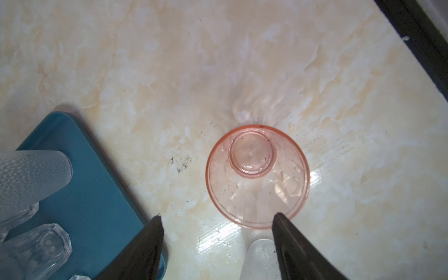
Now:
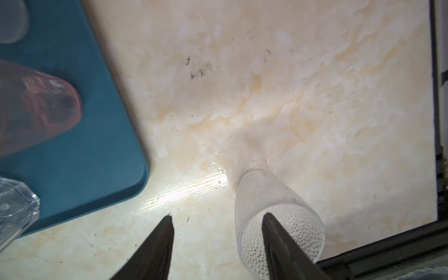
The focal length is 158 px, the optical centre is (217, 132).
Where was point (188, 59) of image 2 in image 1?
[172, 158]
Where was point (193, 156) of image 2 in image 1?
[198, 235]
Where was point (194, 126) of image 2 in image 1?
[192, 209]
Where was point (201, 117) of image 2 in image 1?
[195, 201]
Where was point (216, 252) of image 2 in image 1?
out of view
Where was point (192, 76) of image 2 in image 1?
[179, 170]
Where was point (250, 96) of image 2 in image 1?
[231, 173]
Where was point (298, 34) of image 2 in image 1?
[256, 108]
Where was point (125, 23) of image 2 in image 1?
[124, 148]
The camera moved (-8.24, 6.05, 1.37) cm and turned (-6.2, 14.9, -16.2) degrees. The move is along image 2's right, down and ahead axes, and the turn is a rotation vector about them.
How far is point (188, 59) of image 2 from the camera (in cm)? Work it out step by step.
In image 1: (172, 158)
Lens distortion: small
With the camera's turn undone = (172, 158) rotated by (6.2, -14.9, 16.2) degrees = (120, 122)
Parallax in x = 120 - 188 = -68 px
Pixels from centre = 120 - 217 = -97 px
Depth = (focal length * move right - pixels from centre * move ahead) / parallax = (158 * (-8.24) - (-97) * 1.37) / (-68) = (-1301.92 - (-132.89)) / (-68) = -1169.03 / (-68) = 17.2 cm
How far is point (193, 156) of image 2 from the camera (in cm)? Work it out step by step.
In image 1: (198, 235)
Lens distortion: small, but non-square pixels can throw off triangulation
Depth ≈ 19.3 cm
